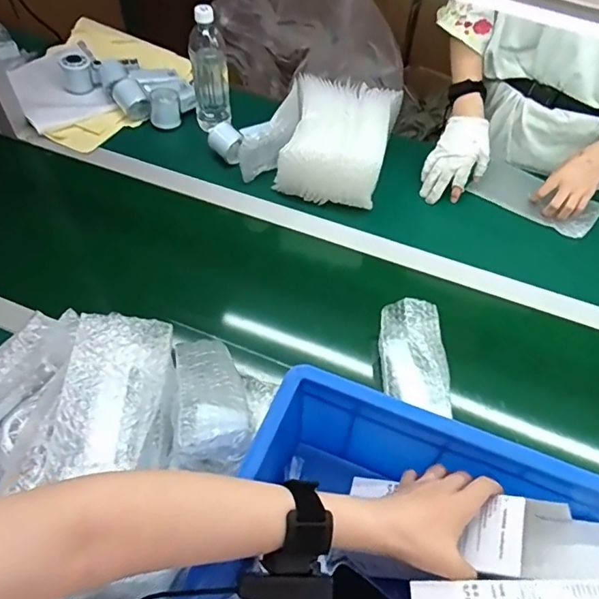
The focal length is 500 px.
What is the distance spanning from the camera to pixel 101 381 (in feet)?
1.52

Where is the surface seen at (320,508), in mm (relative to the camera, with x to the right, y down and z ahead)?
(15, 151, 367)

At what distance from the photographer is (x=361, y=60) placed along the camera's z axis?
5.236 feet

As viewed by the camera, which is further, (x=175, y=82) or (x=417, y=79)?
(x=417, y=79)

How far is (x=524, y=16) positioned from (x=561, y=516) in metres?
0.74

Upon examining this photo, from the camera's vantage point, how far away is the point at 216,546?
34.1cm

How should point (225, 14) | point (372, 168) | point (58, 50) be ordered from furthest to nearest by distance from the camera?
point (225, 14) → point (58, 50) → point (372, 168)

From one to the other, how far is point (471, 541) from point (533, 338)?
2.419 feet

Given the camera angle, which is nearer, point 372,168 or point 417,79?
point 372,168

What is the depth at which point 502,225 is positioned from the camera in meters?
0.88

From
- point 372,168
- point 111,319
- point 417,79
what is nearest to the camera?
point 111,319

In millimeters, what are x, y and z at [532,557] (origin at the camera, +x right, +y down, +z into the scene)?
(216, 238, 467)

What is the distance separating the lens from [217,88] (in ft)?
3.11

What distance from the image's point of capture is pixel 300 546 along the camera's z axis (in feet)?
1.20

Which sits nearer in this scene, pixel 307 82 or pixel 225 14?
pixel 307 82

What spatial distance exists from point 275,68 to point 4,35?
37.92 inches

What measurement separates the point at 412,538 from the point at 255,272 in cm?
71.9

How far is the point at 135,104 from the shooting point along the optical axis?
96.4 centimetres

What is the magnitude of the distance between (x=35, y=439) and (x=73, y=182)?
2.529ft

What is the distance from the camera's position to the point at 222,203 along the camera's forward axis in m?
0.93

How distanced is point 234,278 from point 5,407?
0.60 m

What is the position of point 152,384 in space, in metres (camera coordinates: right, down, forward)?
(-0.138, 0.080, 0.475)

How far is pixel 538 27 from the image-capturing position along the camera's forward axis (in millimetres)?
786
